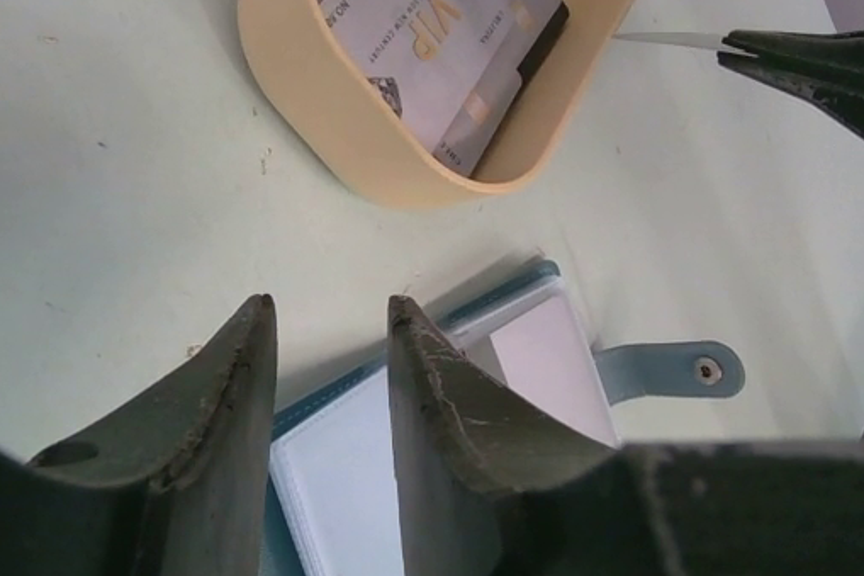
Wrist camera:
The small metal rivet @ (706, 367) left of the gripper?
No
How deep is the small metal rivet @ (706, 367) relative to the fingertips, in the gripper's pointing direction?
The small metal rivet @ (706, 367) is 4.2 centimeters ahead.
